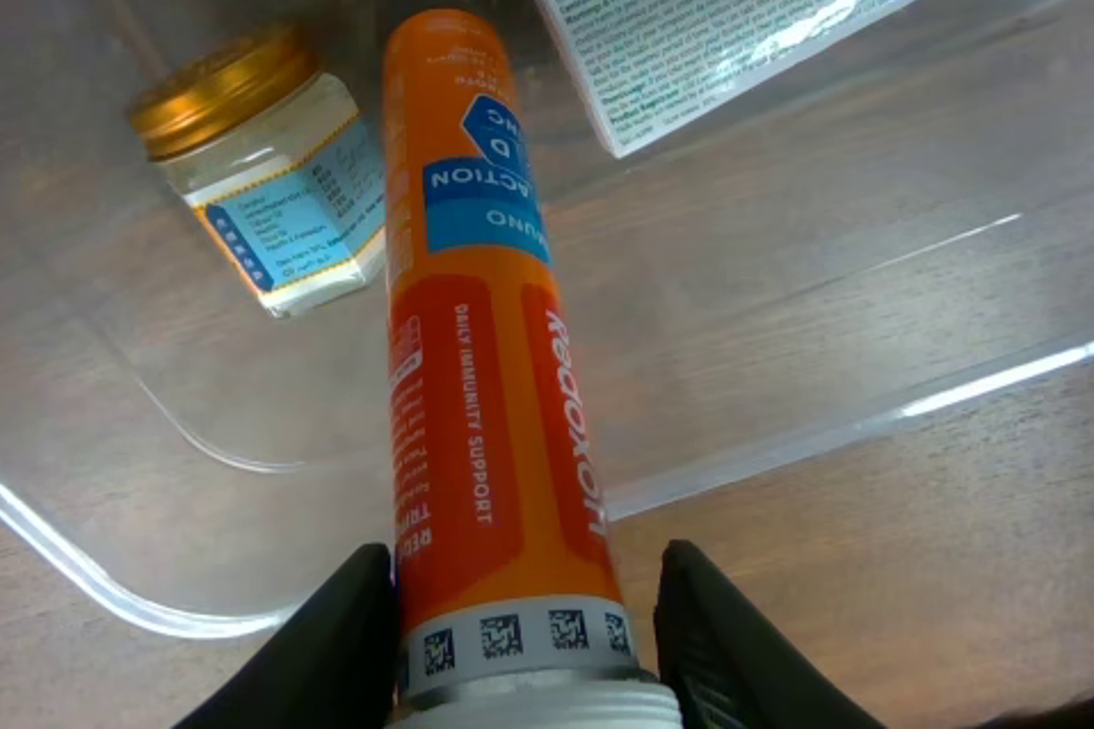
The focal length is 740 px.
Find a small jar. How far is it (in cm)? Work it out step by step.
Position in the image: (261, 145)
Edges: (204, 222), (360, 118)
Size in pixels = √((360 − 204)² + (222 − 118)²) = 187 px
True size ≈ 3.7 cm
Depth = focal length × true size ÷ size in pixels = 740 × 3.7 ÷ 187 = 14.6 cm
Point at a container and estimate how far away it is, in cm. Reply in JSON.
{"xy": [951, 215], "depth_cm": 20.2}
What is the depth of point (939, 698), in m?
0.320
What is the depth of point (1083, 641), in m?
0.306
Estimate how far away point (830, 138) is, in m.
0.189
